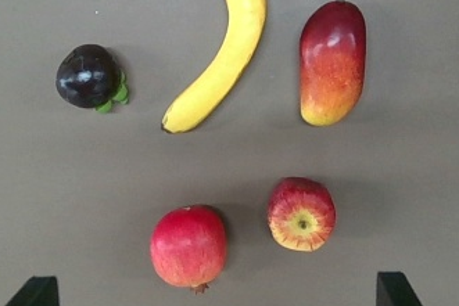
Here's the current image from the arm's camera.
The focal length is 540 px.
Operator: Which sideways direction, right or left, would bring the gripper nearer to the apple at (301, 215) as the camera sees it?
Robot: Right
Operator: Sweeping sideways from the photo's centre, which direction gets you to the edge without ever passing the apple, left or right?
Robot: Left
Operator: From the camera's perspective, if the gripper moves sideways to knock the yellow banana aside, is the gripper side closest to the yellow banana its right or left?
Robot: Left
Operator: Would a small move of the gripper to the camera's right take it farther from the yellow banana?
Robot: Yes
